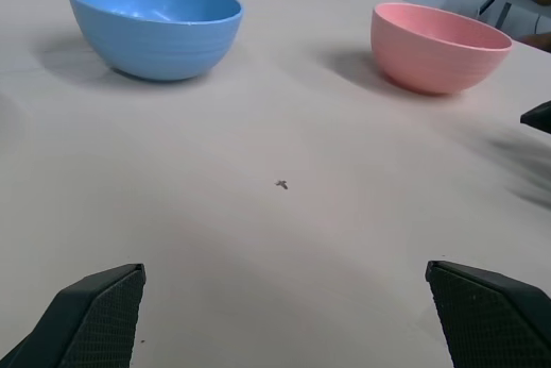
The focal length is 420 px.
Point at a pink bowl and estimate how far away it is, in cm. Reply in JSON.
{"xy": [433, 51], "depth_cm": 35.0}
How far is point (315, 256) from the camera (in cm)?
21.0
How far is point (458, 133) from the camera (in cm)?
35.1
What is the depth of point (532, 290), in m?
0.074
